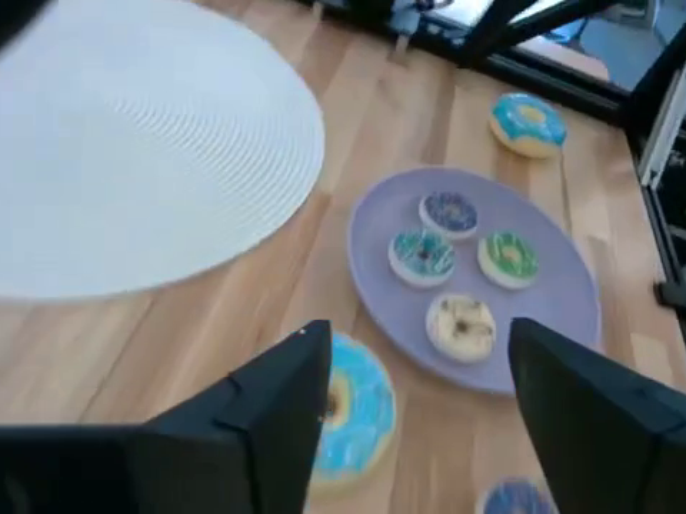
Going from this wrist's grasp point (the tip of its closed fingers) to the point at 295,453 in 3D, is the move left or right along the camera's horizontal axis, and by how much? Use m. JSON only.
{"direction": "left", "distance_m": 0.028}

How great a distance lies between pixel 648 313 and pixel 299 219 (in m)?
0.303

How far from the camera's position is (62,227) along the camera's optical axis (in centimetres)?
30.1

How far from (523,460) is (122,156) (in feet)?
1.124

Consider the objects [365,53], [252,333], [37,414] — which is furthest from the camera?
[365,53]

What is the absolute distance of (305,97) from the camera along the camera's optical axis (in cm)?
44.8

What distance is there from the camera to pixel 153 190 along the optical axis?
1.103 feet

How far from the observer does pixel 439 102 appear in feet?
1.655

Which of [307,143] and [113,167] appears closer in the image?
[113,167]

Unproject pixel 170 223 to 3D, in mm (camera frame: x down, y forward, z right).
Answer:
(-23, 322, -115)

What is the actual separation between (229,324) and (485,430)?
0.169 meters

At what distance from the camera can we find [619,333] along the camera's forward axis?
0.351 m

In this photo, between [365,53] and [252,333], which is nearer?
[252,333]

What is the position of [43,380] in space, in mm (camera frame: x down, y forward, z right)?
(63, 245, -151)

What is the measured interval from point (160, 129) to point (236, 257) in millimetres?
137

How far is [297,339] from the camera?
0.309 feet

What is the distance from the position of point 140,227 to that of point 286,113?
17.7 centimetres

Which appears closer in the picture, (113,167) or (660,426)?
(660,426)

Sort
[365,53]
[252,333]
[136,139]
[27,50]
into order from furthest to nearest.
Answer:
[365,53] → [27,50] → [136,139] → [252,333]

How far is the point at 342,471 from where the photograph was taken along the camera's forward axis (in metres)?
0.235

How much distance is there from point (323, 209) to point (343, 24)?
315mm

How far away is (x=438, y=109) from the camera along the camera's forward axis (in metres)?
0.495

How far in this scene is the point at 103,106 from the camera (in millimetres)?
377

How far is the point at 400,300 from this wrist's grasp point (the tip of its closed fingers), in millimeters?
209

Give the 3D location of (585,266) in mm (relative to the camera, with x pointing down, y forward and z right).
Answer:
(7, 352, 193)

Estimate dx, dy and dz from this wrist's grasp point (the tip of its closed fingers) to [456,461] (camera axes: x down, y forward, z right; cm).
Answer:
(9.9, 15.3, 4.6)

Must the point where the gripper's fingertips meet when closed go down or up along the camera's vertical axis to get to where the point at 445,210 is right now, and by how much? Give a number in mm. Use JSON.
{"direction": "up", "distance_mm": 57}
